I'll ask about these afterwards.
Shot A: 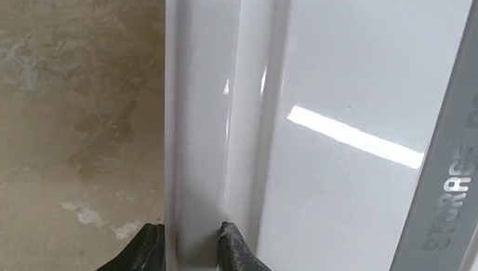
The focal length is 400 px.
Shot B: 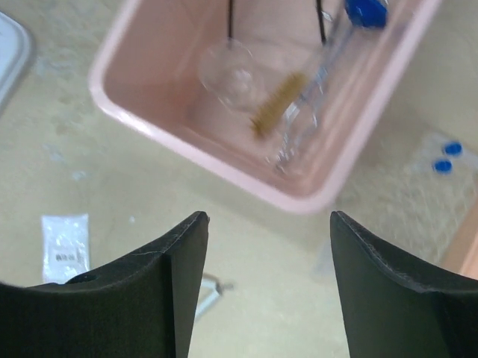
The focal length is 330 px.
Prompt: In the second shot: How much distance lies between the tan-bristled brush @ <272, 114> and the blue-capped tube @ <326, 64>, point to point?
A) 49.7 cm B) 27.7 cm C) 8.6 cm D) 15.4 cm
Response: C

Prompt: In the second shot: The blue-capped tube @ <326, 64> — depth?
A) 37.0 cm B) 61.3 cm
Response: A

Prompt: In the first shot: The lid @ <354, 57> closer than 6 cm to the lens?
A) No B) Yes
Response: A

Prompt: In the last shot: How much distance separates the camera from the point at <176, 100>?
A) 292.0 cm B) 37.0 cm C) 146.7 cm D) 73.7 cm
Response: B

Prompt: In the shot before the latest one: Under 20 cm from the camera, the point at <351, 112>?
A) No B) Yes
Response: B

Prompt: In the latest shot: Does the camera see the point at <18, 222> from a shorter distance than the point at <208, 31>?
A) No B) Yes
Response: A

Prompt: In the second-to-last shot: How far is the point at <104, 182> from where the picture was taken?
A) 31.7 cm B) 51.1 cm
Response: A

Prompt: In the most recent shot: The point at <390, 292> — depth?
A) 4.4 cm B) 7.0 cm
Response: B

